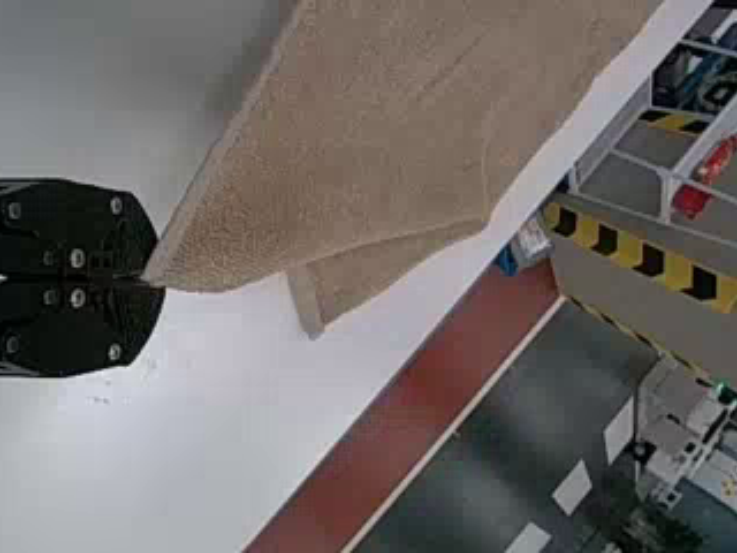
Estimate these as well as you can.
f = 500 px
the point at x=523, y=367 or the point at x=689, y=519 in front:
The point at x=523, y=367.
estimated 3D distance, the point at x=394, y=275 to the point at x=523, y=367:
299 cm.
distance between the point at x=360, y=91 and the point at x=279, y=524:
227 cm.
